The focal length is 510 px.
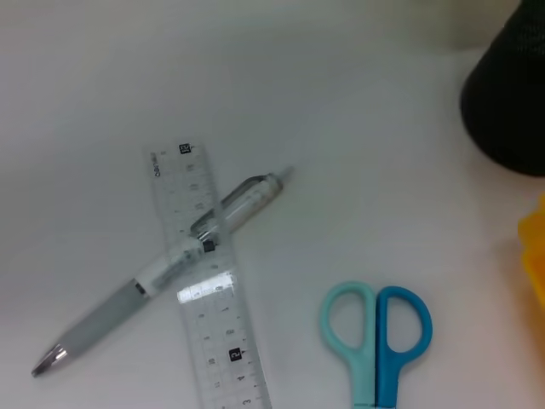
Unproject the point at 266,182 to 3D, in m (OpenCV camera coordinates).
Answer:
(-0.006, -0.011, 0.256)

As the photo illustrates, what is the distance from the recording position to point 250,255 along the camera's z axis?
24.9 cm

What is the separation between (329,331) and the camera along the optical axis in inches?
9.31

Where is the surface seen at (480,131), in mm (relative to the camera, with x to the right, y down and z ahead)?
(107, -39, 275)

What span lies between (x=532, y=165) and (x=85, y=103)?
0.23m

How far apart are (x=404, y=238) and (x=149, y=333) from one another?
13.0 centimetres

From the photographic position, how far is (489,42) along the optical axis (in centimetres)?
30.8

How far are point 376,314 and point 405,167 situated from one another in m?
0.08

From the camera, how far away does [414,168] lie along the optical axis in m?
0.27

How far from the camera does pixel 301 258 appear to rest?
0.822 ft

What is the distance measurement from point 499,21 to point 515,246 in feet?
0.46

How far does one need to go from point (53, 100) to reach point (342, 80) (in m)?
0.15

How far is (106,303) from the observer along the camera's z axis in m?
0.23

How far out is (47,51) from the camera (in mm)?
280

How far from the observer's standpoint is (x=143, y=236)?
24.7 cm

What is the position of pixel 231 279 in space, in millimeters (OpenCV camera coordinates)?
(-22, 34, 240)

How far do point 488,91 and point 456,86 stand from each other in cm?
3.2

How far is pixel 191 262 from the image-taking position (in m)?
0.24
